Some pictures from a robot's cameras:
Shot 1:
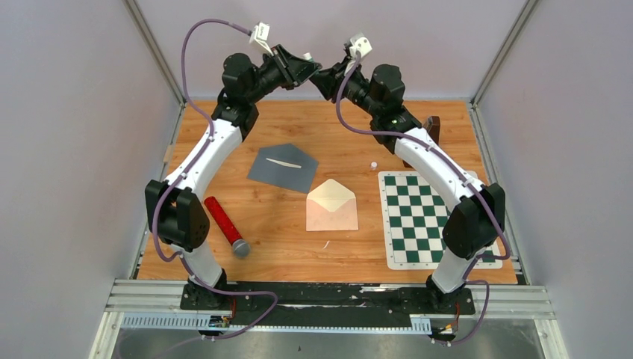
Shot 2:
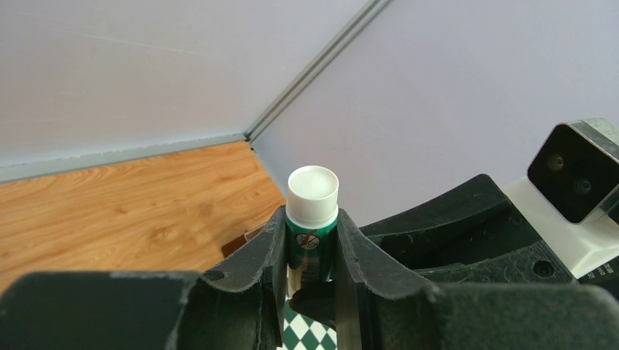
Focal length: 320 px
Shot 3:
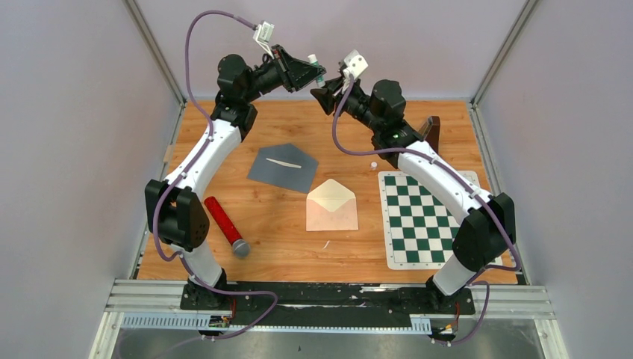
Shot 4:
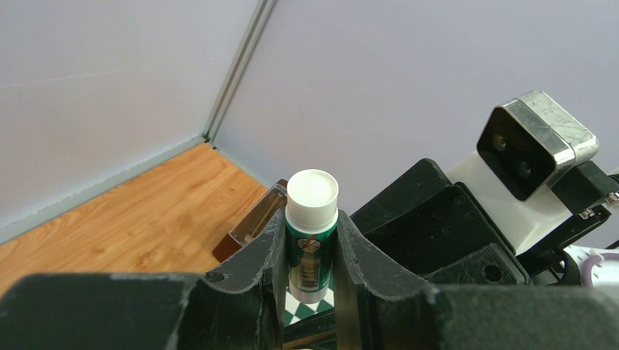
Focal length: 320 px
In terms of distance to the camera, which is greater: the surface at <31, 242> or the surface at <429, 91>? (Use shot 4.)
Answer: the surface at <429, 91>
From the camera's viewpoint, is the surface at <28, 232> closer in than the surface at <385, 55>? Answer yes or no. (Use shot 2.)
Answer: yes
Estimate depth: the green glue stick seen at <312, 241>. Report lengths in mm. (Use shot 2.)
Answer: about 117 mm
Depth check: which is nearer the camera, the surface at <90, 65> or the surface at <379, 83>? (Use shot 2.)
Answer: the surface at <90, 65>
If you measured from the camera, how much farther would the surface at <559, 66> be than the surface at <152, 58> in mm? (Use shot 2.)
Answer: about 144 mm
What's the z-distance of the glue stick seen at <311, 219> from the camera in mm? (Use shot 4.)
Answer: about 108 mm
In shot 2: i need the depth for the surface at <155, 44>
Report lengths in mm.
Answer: about 428 mm
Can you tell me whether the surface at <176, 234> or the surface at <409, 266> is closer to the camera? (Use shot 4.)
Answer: the surface at <409, 266>
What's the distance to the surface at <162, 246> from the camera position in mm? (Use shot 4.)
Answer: about 569 mm
